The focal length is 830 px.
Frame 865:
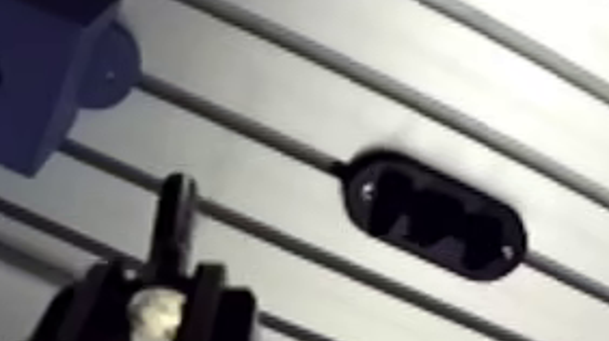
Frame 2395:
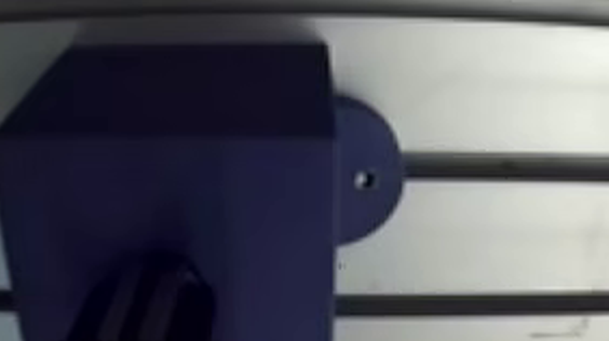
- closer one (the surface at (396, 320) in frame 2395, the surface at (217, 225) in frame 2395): The surface at (217, 225) in frame 2395
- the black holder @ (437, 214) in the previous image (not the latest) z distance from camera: 419 mm
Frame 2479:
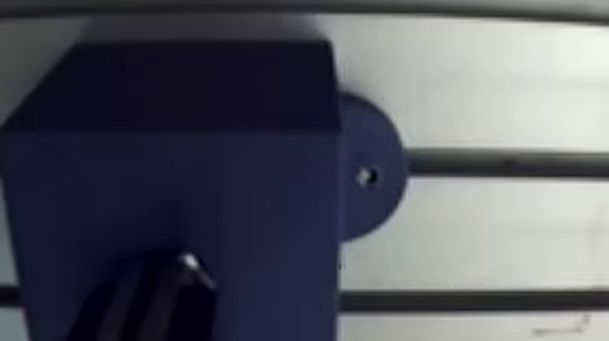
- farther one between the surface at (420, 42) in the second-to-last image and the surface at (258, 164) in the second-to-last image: The surface at (420, 42) in the second-to-last image
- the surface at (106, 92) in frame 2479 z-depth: 190 mm
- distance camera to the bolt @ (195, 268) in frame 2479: 176 mm
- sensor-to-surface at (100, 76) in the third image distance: 202 mm
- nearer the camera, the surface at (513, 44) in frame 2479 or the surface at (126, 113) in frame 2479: The surface at (126, 113) in frame 2479
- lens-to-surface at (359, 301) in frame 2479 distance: 273 mm
